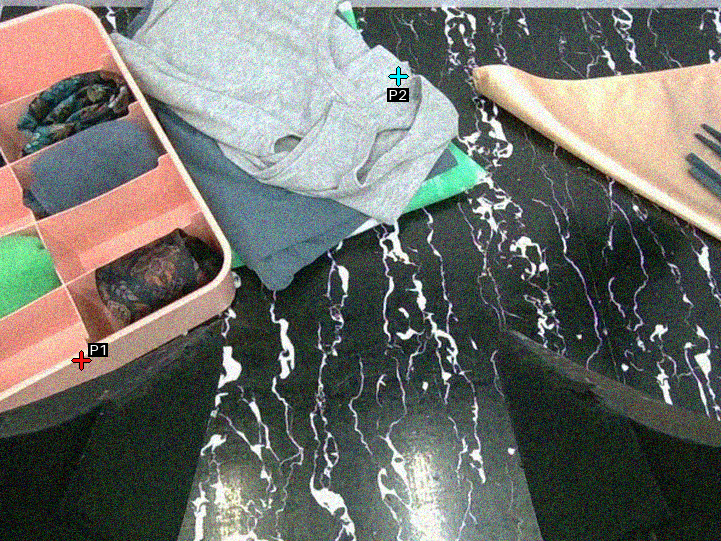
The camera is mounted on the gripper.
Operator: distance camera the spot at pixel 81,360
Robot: 320 millimeters.
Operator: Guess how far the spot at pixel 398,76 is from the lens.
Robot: Around 461 millimeters.
